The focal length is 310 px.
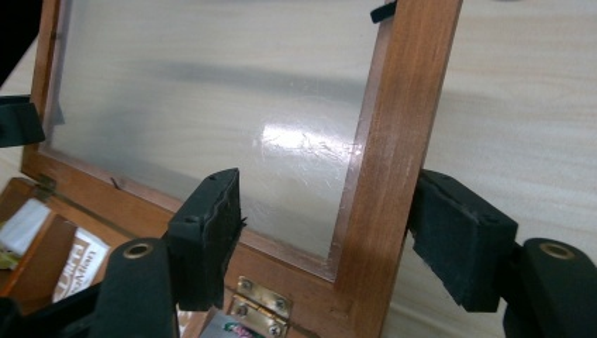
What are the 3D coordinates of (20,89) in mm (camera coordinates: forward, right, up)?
(373, -340, 99)

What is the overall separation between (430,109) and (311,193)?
10.6 centimetres

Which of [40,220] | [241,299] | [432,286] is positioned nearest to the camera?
[241,299]

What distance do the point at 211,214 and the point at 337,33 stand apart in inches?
7.54

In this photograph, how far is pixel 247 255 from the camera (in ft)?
0.408

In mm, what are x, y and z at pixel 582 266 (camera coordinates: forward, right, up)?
(59, 55, -19)

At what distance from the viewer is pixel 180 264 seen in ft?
0.228

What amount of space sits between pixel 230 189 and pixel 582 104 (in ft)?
0.568

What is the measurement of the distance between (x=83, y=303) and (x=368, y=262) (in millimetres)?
69

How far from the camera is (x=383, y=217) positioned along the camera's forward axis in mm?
88

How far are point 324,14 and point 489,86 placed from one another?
13.0 centimetres

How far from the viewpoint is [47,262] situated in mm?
180

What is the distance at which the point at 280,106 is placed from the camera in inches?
8.47

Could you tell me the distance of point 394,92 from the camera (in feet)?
0.292

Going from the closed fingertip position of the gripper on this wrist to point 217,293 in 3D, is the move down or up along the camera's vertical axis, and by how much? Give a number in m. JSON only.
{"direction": "down", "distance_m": 0.023}

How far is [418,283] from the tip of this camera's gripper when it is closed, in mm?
75

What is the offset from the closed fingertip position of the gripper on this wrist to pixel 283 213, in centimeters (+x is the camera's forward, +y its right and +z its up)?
(7.0, -1.7, -1.8)

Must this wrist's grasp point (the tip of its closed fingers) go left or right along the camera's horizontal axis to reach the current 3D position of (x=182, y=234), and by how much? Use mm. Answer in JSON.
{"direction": "left", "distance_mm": 35}

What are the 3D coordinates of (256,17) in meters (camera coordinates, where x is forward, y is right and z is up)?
(0.262, -0.035, 0.131)

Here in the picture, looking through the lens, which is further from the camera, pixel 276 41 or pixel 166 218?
pixel 276 41

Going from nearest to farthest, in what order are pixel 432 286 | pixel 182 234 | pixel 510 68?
pixel 182 234 → pixel 432 286 → pixel 510 68

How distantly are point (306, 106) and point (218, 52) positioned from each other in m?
0.109

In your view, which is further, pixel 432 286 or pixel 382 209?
pixel 432 286

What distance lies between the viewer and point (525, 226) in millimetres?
138

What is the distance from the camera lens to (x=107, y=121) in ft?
0.935

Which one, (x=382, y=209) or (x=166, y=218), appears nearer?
(x=382, y=209)

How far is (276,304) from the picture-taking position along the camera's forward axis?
0.372 ft
